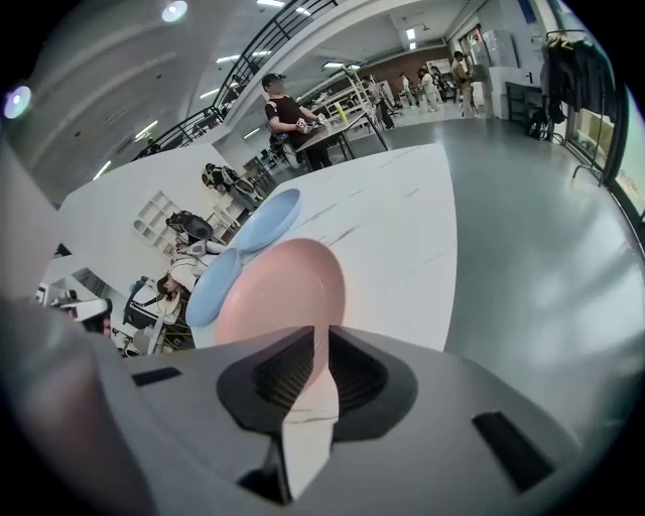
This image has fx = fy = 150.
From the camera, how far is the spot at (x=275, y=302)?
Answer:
It's 9.6in away.
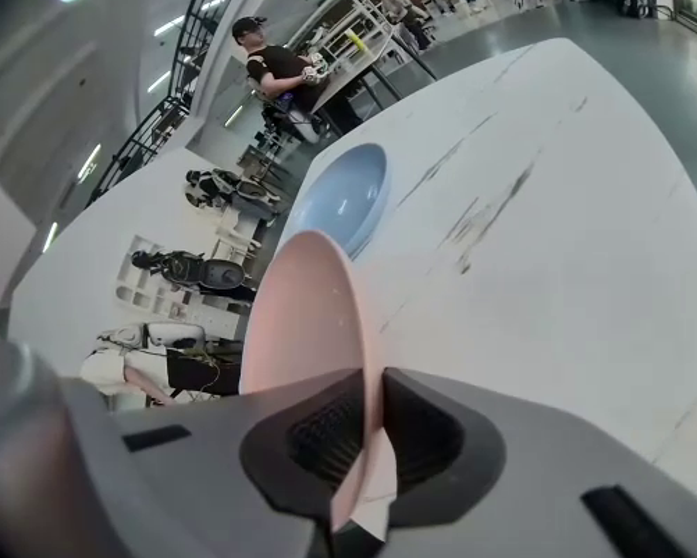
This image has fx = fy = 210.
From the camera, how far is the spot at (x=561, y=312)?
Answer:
It's 3.9in away.
